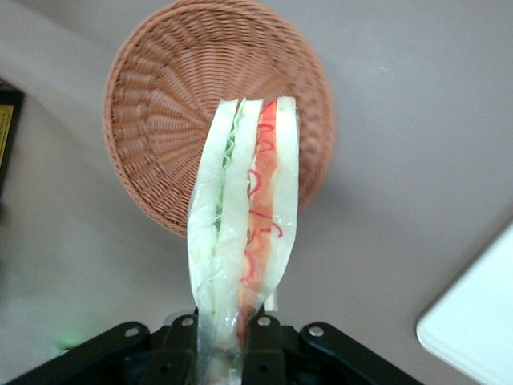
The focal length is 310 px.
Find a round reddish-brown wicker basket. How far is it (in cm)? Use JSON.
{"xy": [168, 105], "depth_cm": 42.3}
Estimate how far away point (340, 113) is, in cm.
39.0
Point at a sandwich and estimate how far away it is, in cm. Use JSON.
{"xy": [245, 216], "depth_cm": 13.6}
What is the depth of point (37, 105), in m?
0.474
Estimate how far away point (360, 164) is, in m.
0.402
